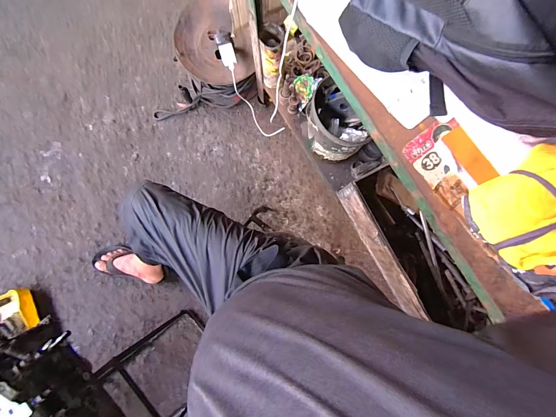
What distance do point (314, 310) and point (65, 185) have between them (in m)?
1.104

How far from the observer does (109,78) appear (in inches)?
41.66

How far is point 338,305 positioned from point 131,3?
131.7 centimetres

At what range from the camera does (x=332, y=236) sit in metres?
1.010

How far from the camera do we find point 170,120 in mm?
1041

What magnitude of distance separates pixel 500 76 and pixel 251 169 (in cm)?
79.7

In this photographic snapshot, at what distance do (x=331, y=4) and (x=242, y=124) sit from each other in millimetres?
630

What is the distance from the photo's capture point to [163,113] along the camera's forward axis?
1.044 m

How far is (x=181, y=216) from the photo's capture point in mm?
555

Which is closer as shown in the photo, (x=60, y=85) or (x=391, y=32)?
(x=391, y=32)

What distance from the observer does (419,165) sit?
42.4cm

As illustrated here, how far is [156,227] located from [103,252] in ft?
1.834

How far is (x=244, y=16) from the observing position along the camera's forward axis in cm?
69.7

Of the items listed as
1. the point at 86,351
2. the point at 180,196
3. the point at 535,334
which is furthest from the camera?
the point at 86,351

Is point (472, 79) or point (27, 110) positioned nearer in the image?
point (472, 79)

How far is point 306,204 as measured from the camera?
1014mm

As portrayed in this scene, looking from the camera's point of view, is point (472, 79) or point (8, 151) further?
point (8, 151)

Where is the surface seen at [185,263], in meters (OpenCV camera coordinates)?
(-0.186, 0.111, 0.568)

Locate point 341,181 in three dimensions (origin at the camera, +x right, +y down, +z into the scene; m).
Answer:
(0.192, -0.082, 0.862)

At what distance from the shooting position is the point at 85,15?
1.077 meters

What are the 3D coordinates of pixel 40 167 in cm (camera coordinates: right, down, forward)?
(-85.0, -14.6, 101.6)

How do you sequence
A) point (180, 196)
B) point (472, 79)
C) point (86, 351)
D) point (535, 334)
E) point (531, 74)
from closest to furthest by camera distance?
point (535, 334), point (531, 74), point (472, 79), point (180, 196), point (86, 351)

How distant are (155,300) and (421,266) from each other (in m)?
0.849
